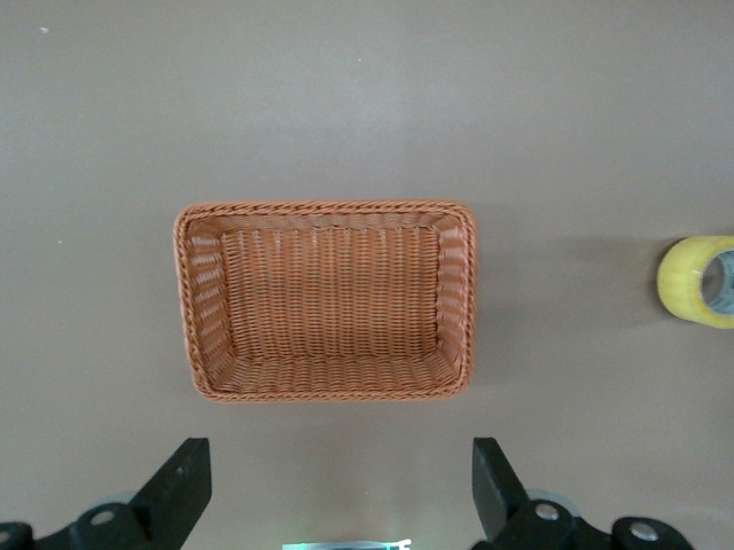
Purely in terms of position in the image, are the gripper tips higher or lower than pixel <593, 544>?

higher

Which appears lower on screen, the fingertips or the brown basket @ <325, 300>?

the fingertips

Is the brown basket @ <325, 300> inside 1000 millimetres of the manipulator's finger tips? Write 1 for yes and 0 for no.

1

